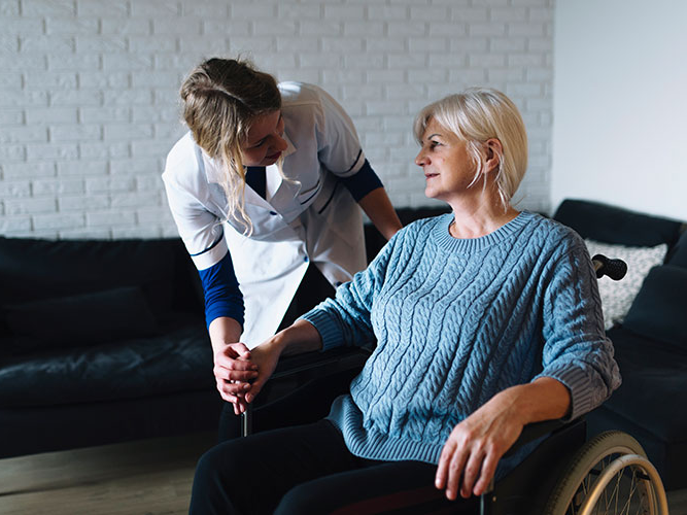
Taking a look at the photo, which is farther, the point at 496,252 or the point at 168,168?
the point at 168,168

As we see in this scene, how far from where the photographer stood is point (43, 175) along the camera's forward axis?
305 centimetres

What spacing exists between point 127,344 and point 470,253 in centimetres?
163

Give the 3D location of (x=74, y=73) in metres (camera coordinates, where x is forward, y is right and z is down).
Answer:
(3.01, -1.15, -0.78)

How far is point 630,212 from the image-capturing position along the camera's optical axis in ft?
9.99

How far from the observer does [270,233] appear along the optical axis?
74.7 inches

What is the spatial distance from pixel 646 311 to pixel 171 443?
1845mm

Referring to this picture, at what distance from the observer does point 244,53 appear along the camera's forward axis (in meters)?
3.19

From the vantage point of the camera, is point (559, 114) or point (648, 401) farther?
point (559, 114)

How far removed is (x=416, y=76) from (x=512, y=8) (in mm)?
602

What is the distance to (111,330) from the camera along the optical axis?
106 inches

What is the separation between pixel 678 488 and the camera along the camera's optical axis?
198 cm

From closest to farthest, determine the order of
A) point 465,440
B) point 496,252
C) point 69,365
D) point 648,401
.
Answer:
point 465,440
point 496,252
point 648,401
point 69,365

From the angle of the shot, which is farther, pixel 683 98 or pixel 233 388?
pixel 683 98

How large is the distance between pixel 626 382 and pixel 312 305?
1000 millimetres

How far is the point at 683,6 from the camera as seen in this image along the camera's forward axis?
2.77m

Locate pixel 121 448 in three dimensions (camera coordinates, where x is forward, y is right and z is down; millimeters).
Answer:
(2705, -853, 732)

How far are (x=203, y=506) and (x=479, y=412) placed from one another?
532 mm

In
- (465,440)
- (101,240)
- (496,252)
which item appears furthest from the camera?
(101,240)

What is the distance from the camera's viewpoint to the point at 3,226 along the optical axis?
303 cm

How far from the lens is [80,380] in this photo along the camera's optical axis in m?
2.34

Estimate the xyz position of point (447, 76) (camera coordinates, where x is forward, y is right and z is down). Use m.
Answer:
(3.48, 0.51, -0.89)

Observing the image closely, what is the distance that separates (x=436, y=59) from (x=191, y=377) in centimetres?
197
